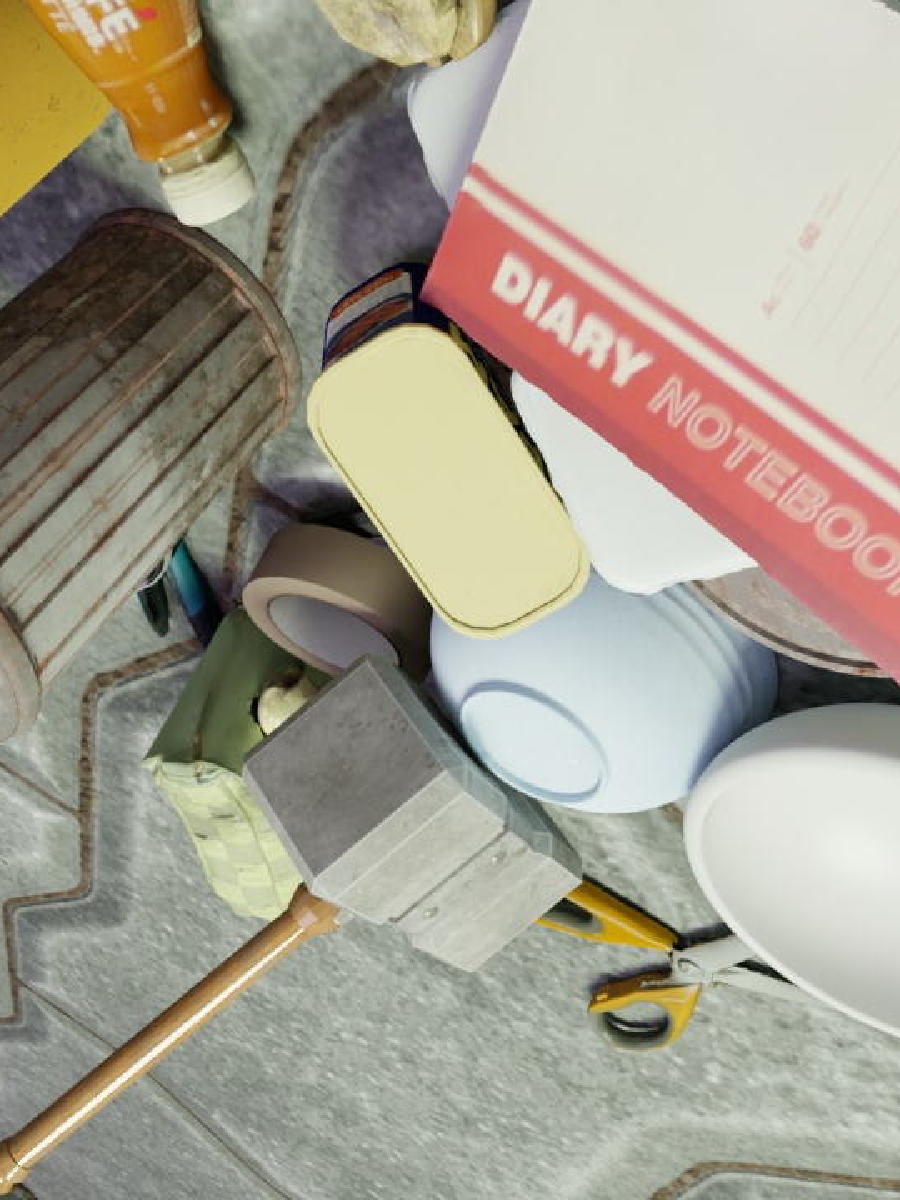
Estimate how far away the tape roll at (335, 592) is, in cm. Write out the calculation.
Endpoints: (241, 604), (428, 604)
Physical size: about 8.7 cm
Size in the image = 428 - 241 = 187 px
Focal length: about 1530 px
Distance from the camera = focal length * physical size / size in the image = 1530 * 8.7 / 187 = 71.2 cm
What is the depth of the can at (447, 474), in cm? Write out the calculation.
Endpoints: (337, 301), (537, 621)
Physical size: about 13.5 cm
Size in the image = sqrt((537 - 337)^2 + (621 - 301)^2) = 377 px
Distance from the camera = focal length * physical size / size in the image = 1530 * 13.5 / 377 = 54.8 cm
